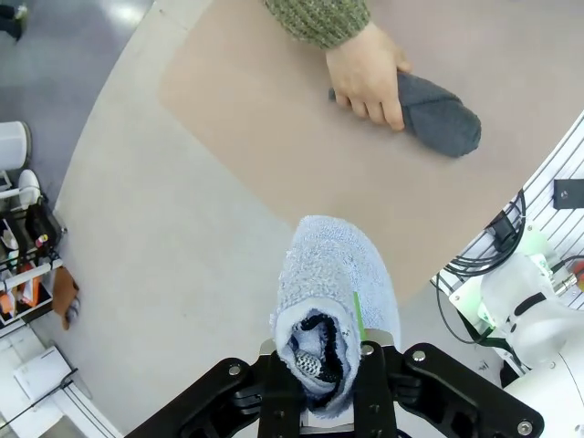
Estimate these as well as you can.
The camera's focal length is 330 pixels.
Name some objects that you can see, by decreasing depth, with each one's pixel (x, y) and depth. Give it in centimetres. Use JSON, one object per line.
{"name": "white container", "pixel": [14, 136], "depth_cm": 185.7}
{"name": "brown cardboard sheet", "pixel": [255, 96], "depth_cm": 51.3}

